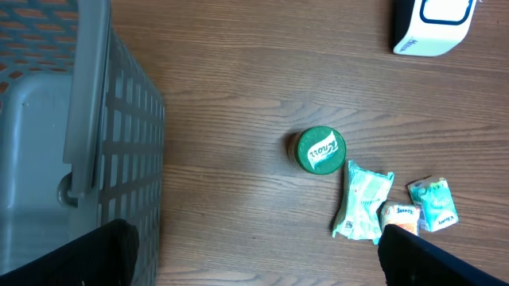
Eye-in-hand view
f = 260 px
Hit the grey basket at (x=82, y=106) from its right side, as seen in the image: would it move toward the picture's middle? no
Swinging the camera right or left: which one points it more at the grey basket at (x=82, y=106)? left
